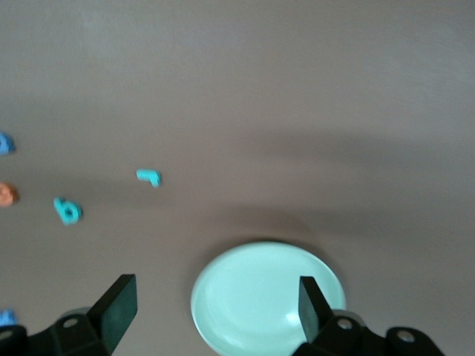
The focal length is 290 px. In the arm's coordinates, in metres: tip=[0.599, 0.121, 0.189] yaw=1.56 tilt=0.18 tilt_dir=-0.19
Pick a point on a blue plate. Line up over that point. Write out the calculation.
Blue plate: at (245, 296)
Going straight down, the gripper lands at: (233, 183)
Error right in the image ≈ 0.013 m
Error up in the image ≈ -0.161 m
Image right, in the arm's axes = (cos(yaw), sin(yaw)) = (cos(1.56), sin(1.56)) = (0.011, 1.000)
Image up, in the arm's axes = (-sin(yaw), cos(yaw)) = (-1.000, 0.011)
Move = error right · image right + error up · image up = 0.013 · (0.011, 1.000) + (-0.161) · (-1.000, 0.011) = (0.161, 0.011) m
Goal = tip + move = (0.599, 0.121) + (0.161, 0.011) = (0.760, 0.132) m
Length of the move = √(0.161² + 0.011²) = 0.161 m
Already lined up (within 0.02 m)? 0.161 ≥ 0.02, so no
